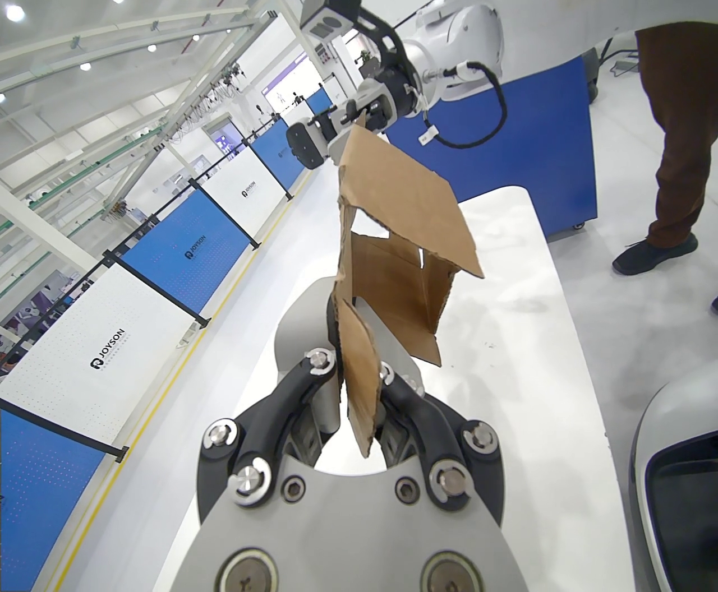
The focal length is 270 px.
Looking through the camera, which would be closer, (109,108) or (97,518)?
(97,518)

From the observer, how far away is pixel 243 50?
4916 millimetres

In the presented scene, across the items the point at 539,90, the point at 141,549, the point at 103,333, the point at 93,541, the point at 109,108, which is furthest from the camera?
the point at 109,108

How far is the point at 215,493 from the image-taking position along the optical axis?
2.44 inches

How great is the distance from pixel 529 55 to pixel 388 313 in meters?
0.361

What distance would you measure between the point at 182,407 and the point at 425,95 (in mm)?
2475

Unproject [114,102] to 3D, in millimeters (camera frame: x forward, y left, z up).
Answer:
(4305, 4112, 3482)

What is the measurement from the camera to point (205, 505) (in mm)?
61

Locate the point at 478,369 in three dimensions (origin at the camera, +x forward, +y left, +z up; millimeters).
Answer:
(336, -163, -85)

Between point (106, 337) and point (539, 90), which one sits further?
point (106, 337)

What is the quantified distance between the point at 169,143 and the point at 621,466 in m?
7.468

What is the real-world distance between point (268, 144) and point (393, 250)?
475.6cm

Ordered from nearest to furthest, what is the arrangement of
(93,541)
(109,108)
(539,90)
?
(539,90) < (93,541) < (109,108)

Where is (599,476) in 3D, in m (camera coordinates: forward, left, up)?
(0.212, -0.217, -0.152)

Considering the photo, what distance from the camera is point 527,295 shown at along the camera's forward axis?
360 mm

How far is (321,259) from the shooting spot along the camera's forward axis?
2.581 ft

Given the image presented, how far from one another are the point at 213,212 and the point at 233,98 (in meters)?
4.049

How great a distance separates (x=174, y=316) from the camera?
264.8cm

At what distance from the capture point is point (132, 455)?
199.3cm

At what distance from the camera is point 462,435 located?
7.2 centimetres

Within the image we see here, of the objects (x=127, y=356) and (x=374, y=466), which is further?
(x=127, y=356)

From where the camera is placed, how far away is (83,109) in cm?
394.8

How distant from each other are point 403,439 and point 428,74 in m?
0.362
